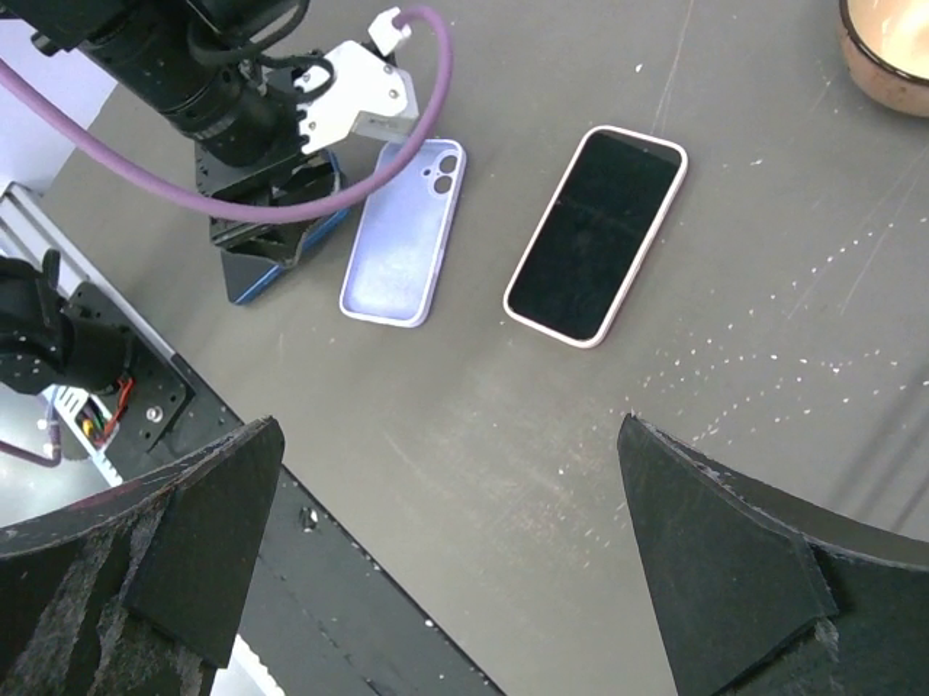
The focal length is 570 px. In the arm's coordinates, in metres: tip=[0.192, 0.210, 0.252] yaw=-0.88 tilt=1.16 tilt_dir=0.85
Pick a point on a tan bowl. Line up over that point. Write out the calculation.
Tan bowl: pixel (881, 32)
Going straight down, the gripper lands at: (585, 474)
Offset right in the image ≈ 0.195 m
Offset up in the image ≈ 0.254 m
Image right, in the arm's axes = (cos(yaw), sin(yaw)) = (cos(-0.88), sin(-0.88)) = (0.637, -0.771)
Image up, in the arm's axes = (-sin(yaw), cos(yaw)) = (0.771, 0.637)
Move = offset right * image right + offset up * image up = 0.195 * (0.637, -0.771) + 0.254 * (0.771, 0.637) = (0.320, 0.011) m
New position = tip + move = (0.192, 0.210) + (0.320, 0.011) = (0.512, 0.221) m
Length of the move = sqrt(0.320^2 + 0.011^2) = 0.320 m
Lined up before the move (within 0.02 m)? 0.320 >= 0.02, so no
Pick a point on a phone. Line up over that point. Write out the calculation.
Phone: pixel (582, 260)
Going straight down, the gripper lands at: (585, 474)
Offset right in the image ≈ 0.008 m
Offset up in the image ≈ 0.141 m
Image right, in the arm's axes = (cos(yaw), sin(yaw)) = (cos(-0.88), sin(-0.88)) = (0.637, -0.771)
Image up, in the arm's axes = (-sin(yaw), cos(yaw)) = (0.771, 0.637)
Move = offset right * image right + offset up * image up = 0.008 * (0.637, -0.771) + 0.141 * (0.771, 0.637) = (0.114, 0.084) m
New position = tip + move = (0.192, 0.210) + (0.114, 0.084) = (0.306, 0.294) m
Length of the move = sqrt(0.114^2 + 0.084^2) = 0.142 m
Lined up before the move (within 0.02 m)? 0.142 >= 0.02, so no
